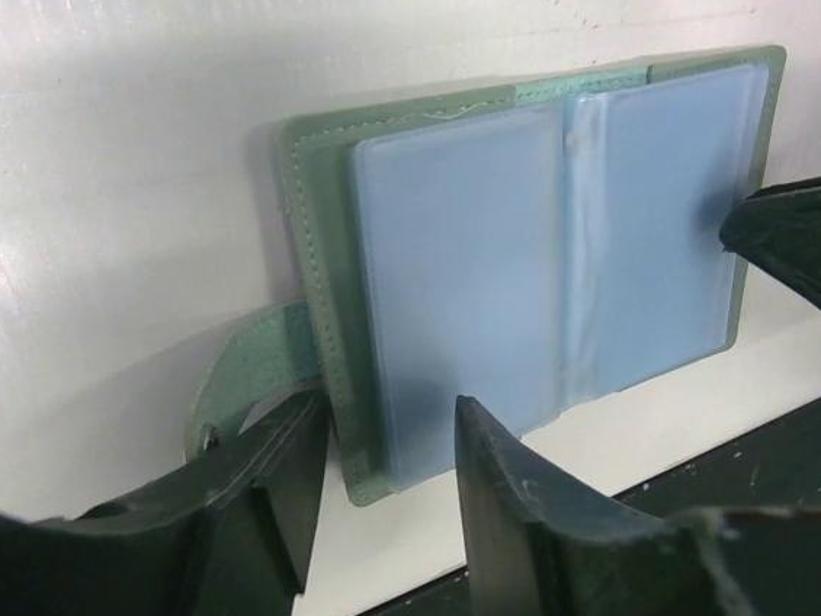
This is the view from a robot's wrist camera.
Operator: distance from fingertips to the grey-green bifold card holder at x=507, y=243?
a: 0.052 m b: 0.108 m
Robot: a
